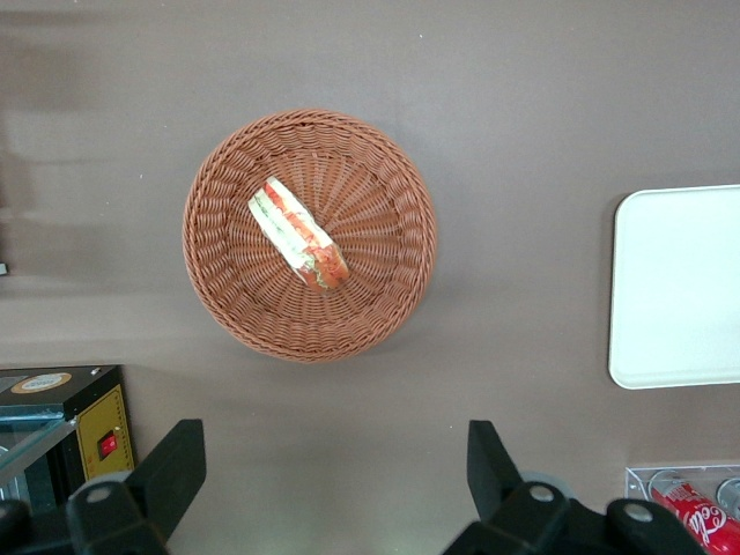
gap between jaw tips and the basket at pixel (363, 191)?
41.9 cm.

